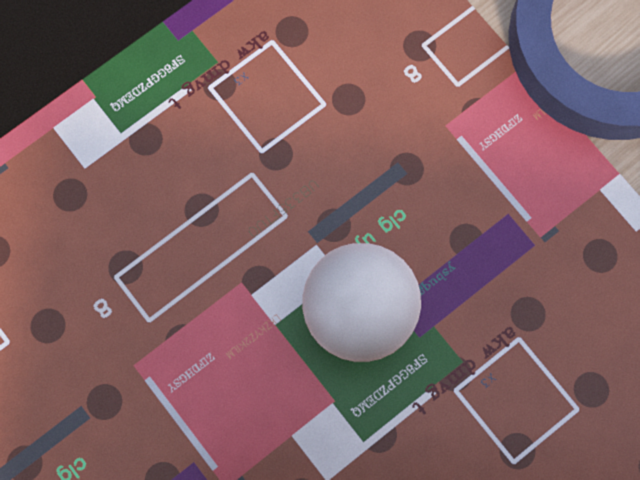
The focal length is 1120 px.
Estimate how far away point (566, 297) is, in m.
0.567
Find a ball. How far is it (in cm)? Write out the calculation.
Position in the image: (361, 302)
Opposite edges: (362, 243), (362, 361)
Size in pixels = 361 − 243 = 118 px
Real size ≈ 5.5 cm
Depth = focal length × real size / size in pixels = 1120 × 5.5 / 118 = 52.2 cm
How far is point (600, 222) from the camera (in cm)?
57.5
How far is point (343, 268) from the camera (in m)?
0.516
